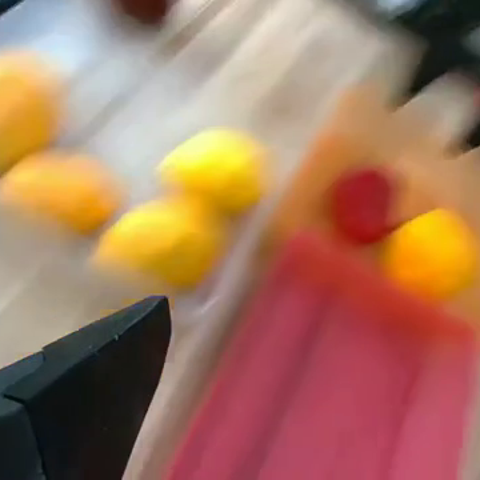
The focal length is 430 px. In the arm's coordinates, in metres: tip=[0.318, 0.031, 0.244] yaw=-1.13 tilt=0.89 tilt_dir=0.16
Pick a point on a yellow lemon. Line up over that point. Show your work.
Yellow lemon: at (214, 167)
Spot straight below the gripper: (200, 421)
Offset right in the image ≈ -0.018 m (measured parallel to the ground, though from here the point appears right of the landing spot)
Offset up in the image ≈ 0.183 m
Image right, in the arm's axes = (cos(yaw), sin(yaw)) = (cos(-1.13), sin(-1.13)) = (0.427, -0.904)
Image up, in the arm's axes = (-sin(yaw), cos(yaw)) = (0.904, 0.427)
Move = offset right · image right + offset up · image up = -0.018 · (0.427, -0.904) + 0.183 · (0.904, 0.427) = (0.158, 0.094) m
New position = tip + move = (0.318, 0.031) + (0.158, 0.094) = (0.476, 0.125) m
Length of the move = √(0.158² + 0.094²) = 0.184 m
Lined up already (within 0.02 m)? 0.184 ≥ 0.02, so no
